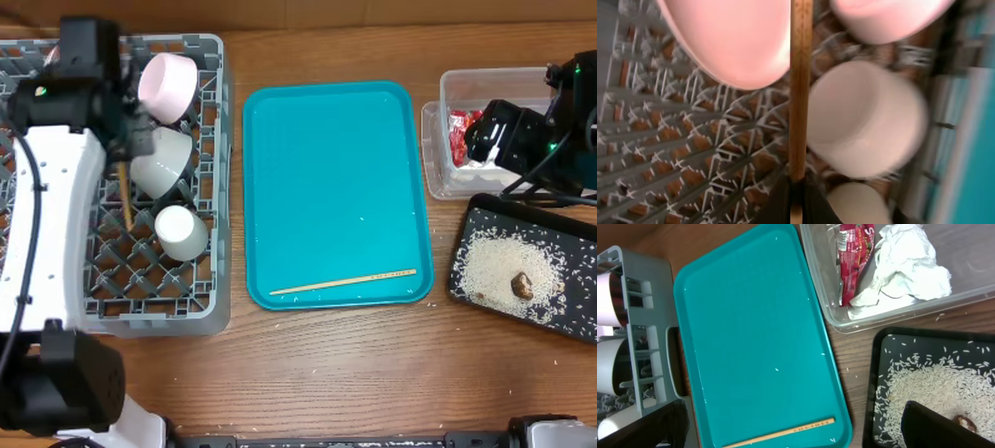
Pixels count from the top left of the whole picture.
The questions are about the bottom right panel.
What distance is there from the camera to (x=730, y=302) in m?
0.440

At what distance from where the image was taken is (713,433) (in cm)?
45.1

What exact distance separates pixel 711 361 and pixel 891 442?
0.351 meters

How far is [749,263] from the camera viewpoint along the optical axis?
1.392 feet

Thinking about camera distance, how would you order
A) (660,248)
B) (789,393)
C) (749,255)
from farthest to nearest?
(660,248) → (749,255) → (789,393)

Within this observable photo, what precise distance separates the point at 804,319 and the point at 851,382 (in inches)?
4.97

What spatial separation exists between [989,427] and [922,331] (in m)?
0.139

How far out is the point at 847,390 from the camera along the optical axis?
13.85 inches

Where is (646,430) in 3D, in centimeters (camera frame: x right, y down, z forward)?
(-4.7, 3.0, 7.0)

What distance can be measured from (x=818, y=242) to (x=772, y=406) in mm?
281

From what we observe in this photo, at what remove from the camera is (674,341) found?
0.483 metres

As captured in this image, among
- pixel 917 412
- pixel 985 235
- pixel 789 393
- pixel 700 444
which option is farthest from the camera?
pixel 700 444

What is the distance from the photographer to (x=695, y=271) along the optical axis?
1.561ft

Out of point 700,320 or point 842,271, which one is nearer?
point 842,271

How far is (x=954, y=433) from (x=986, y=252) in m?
0.323

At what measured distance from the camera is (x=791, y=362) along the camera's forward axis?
0.387m

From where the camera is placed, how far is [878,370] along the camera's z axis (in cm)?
33.3

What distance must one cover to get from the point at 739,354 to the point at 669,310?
0.645 ft

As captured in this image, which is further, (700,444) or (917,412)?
(700,444)

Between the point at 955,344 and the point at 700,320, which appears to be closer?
the point at 955,344

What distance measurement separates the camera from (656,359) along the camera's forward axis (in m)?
0.437

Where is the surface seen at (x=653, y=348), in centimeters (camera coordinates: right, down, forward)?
(-28.0, 2.6, 43.6)

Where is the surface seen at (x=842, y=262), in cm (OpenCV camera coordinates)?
(7.0, -11.0, 33.1)
